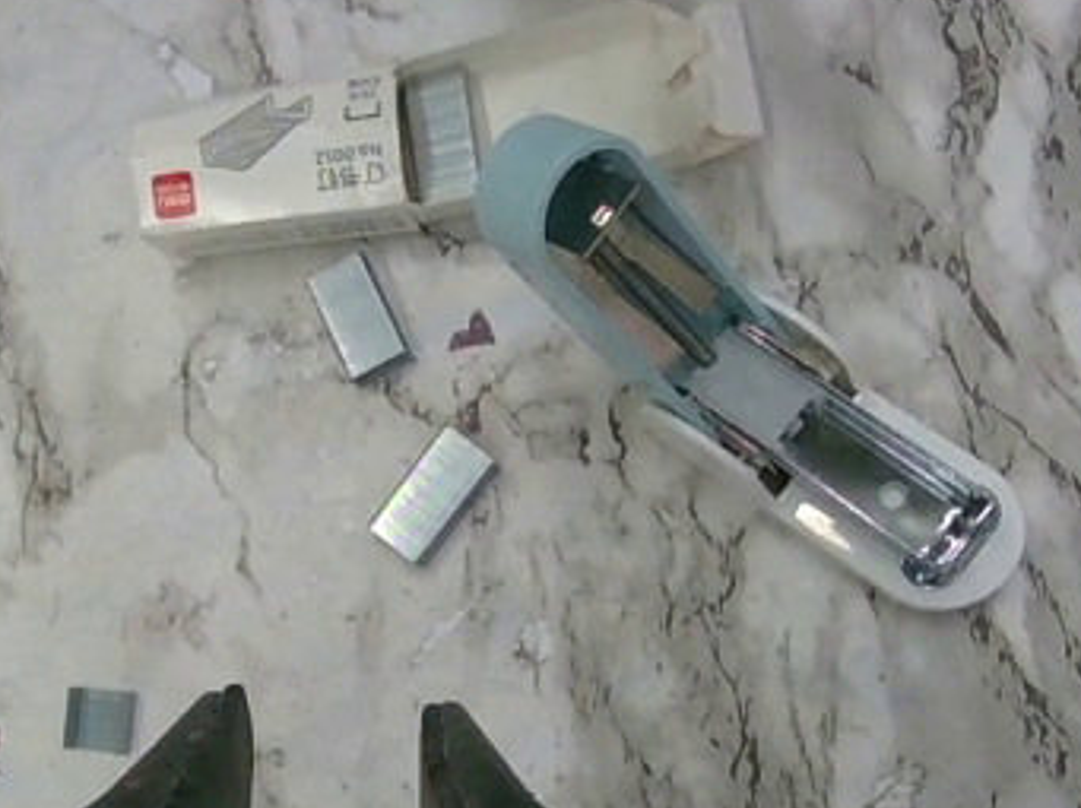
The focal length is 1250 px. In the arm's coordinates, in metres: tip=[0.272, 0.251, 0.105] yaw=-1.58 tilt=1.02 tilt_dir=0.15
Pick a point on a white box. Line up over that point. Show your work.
White box: pixel (372, 150)
Where the gripper would land: (478, 729)
Gap right in the picture ≈ -0.013 m
Gap up in the picture ≈ 0.109 m
Picture right, in the arm's axes = (cos(yaw), sin(yaw)) = (cos(-1.58), sin(-1.58)) = (-0.009, -1.000)
Picture up, in the arm's axes = (-sin(yaw), cos(yaw)) = (1.000, -0.009)
Move = gap right × picture right + gap up × picture up = -0.013 × (-0.009, -1.000) + 0.109 × (1.000, -0.009) = (0.109, 0.012) m
Target = tip + move = (0.272, 0.251) + (0.109, 0.012) = (0.381, 0.263) m
Distance to move = √(0.109² + 0.012²) = 0.110 m
Already lined up (within 0.02 m)? 0.110 ≥ 0.02, so no
